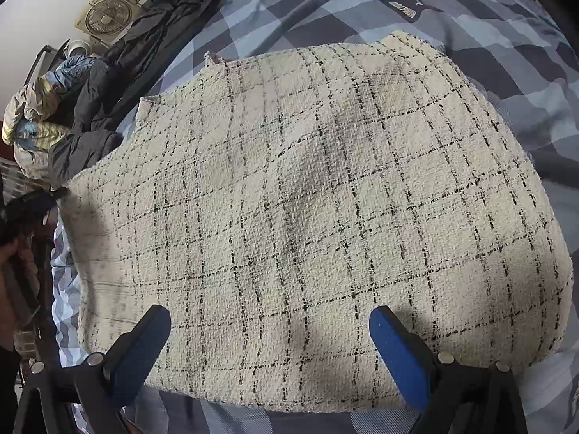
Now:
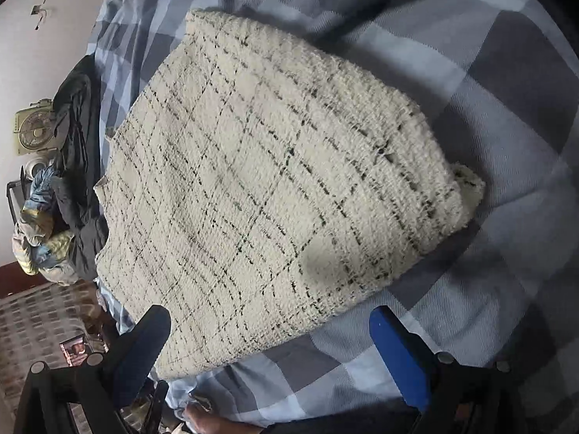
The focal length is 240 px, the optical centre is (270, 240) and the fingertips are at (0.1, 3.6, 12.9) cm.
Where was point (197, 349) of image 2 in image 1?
[183, 370]
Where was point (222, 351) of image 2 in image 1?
[229, 392]
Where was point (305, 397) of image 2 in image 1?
out of view
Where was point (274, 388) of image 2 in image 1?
out of view
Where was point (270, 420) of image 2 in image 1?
out of view
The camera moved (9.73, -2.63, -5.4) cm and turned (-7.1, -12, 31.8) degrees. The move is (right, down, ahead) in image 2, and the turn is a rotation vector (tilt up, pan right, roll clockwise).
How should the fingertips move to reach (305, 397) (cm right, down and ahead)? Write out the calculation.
Match in image 1: out of view, so can't triangulate
Estimated depth: about 18.6 cm
Right of the camera: about 3.3 cm
Down from the camera: about 14.6 cm
From the fingertips = (right, down, depth) - fingertips = (3.3, 14.6, 18.6) - (0.1, 3.6, 12.9) = (3.2, 11.0, 5.7) cm
Between the fingers? no
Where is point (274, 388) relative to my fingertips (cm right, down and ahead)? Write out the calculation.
Match in image 1: out of view, so can't triangulate
Estimated depth: about 21.6 cm
Right of the camera: about 0.4 cm
Down from the camera: about 15.5 cm
From the fingertips = (right, down, depth) - fingertips = (0.4, 15.5, 21.6) - (0.1, 3.6, 12.9) = (0.3, 11.9, 8.7) cm
Between the fingers? no
